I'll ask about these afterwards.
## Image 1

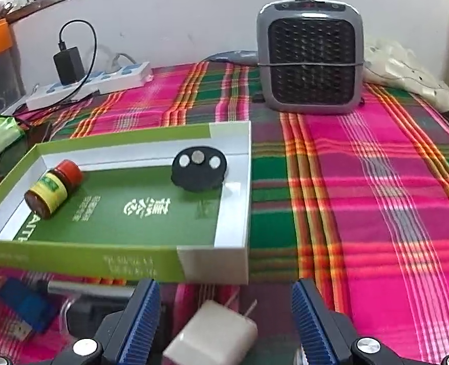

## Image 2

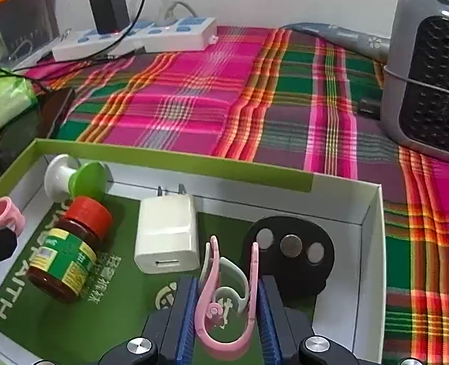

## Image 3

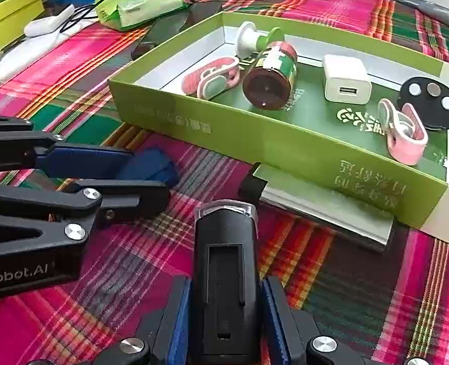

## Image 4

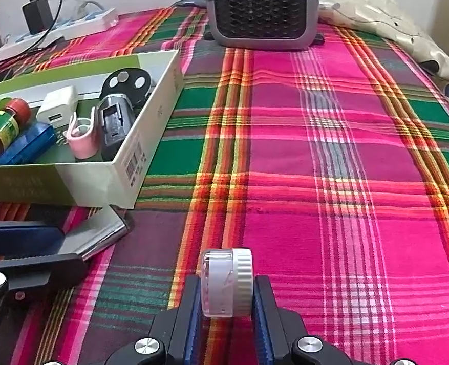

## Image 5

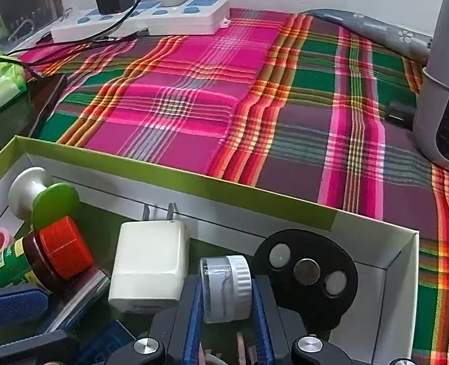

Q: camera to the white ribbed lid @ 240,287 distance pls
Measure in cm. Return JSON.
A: {"estimate_cm": 10.8}
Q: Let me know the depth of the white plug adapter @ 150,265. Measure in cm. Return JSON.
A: {"estimate_cm": 12.7}
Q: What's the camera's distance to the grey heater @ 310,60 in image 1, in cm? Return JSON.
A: {"estimate_cm": 31.3}
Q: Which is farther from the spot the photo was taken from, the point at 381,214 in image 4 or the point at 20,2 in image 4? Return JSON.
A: {"estimate": "point at 20,2 in image 4"}
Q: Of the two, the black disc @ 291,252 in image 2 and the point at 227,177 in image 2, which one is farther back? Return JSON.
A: {"estimate": "point at 227,177 in image 2"}
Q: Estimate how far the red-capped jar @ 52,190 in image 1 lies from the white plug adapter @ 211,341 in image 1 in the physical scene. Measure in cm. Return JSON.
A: {"estimate_cm": 19.5}
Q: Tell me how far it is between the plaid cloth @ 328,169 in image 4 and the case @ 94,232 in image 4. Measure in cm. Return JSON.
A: {"estimate_cm": 13.9}
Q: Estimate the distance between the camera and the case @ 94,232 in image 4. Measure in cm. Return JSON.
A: {"estimate_cm": 15.4}
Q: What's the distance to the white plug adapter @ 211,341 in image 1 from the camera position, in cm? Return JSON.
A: {"estimate_cm": 14.0}
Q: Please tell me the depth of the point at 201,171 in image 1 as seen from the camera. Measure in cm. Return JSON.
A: {"estimate_cm": 25.8}
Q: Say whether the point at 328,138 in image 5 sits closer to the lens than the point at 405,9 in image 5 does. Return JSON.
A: {"estimate": true}
